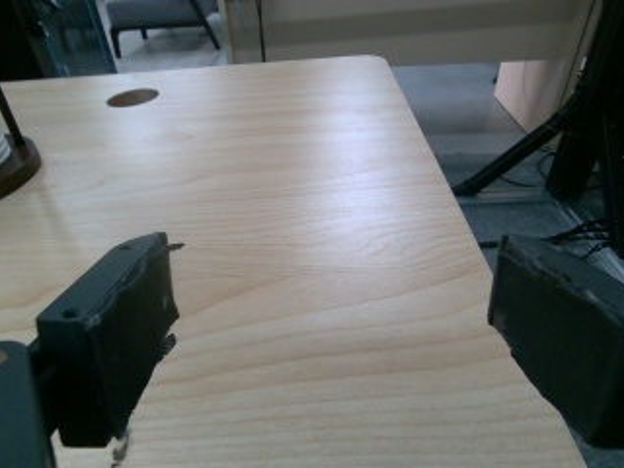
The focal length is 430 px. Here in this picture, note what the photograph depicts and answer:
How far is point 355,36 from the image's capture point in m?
1.450

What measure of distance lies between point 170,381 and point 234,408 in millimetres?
28

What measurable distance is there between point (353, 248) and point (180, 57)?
330.2 cm

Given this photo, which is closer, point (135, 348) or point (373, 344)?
point (135, 348)

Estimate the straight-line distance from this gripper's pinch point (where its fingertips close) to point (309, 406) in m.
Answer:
0.059

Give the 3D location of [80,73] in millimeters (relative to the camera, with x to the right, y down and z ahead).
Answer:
(-939, -653, 1677)

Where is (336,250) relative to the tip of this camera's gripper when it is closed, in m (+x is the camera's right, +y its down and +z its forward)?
(0.007, 0.002, 0.092)

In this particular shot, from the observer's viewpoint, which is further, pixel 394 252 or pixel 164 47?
pixel 164 47

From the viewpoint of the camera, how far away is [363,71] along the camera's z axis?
42.1cm

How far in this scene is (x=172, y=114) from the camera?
0.359 metres

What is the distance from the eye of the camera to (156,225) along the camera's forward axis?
0.229 m

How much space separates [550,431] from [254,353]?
10.0cm

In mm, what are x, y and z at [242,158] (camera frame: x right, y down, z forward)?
(-47, -51, 286)

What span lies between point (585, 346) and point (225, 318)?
13.3 cm

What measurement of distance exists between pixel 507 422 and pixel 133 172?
0.253m

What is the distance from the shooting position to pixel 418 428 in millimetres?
135

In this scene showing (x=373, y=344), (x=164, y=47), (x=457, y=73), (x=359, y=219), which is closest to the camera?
(x=373, y=344)

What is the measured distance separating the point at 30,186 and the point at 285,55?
1.351 m

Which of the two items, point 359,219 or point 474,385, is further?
point 359,219

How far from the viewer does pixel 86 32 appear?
1.758 m

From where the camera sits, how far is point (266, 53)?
1.469 m

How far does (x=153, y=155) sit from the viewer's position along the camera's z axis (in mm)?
299

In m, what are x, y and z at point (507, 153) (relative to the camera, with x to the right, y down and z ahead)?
(0.605, -0.251, 1.331)

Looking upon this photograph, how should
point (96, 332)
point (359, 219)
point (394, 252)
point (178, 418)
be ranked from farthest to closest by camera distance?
point (359, 219)
point (394, 252)
point (178, 418)
point (96, 332)

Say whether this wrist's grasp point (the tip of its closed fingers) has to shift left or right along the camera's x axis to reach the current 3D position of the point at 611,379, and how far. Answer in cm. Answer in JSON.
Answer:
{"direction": "right", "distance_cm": 4.0}

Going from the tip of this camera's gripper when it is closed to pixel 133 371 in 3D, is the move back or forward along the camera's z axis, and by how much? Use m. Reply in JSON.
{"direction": "back", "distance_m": 0.038}

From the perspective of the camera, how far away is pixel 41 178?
0.920 feet
